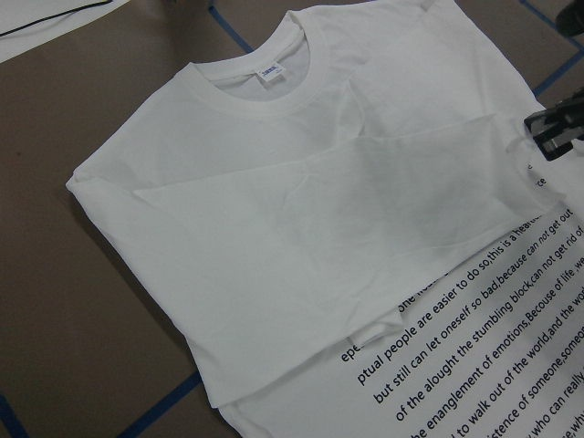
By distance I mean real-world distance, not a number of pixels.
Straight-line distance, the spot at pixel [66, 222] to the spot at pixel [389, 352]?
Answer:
Looks like 0.326 m.
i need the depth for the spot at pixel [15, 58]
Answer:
It's roughly 0.467 m from the lens.
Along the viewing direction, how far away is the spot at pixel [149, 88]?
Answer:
0.475 m.
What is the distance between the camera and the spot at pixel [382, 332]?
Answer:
Its depth is about 0.393 m.
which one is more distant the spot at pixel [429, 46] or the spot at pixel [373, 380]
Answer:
The spot at pixel [429, 46] is the farther one.
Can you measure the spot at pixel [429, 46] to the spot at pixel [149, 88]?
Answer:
I'd say 0.358 m.
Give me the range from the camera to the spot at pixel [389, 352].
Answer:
Roughly 0.388 m.
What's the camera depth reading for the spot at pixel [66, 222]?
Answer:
Depth: 0.402 m.
